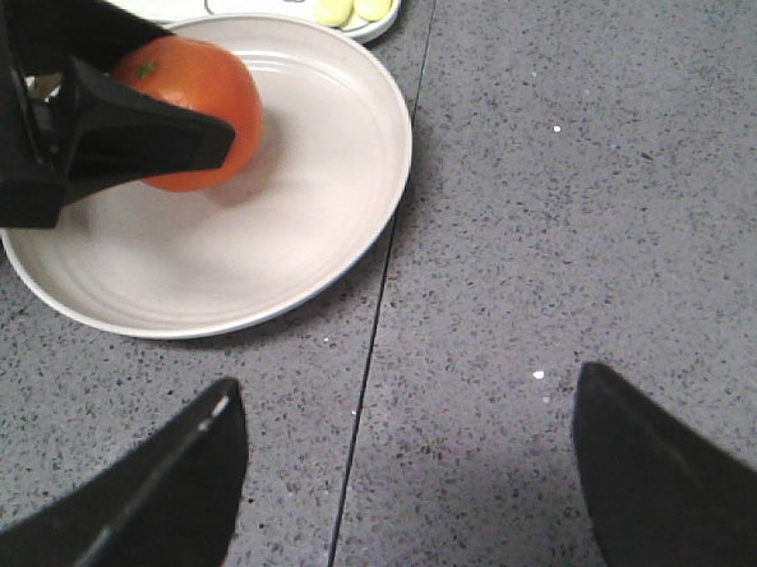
- You're trying to reach the orange at <206, 100>. Move left or right?
A: left B: right
- A
- Is the gripper currently to the right of the plate at <295, 248>, so that it must move left?
A: Yes B: No
- A
- How much does the wrist need to advance for the fingertips to be even with the orange at <206, 100>?
A: 11.6 centimetres B: 18.6 centimetres C: 7.2 centimetres
- B
- up or down in the cam view to aim at the orange at <206, 100>
A: up B: down
- A
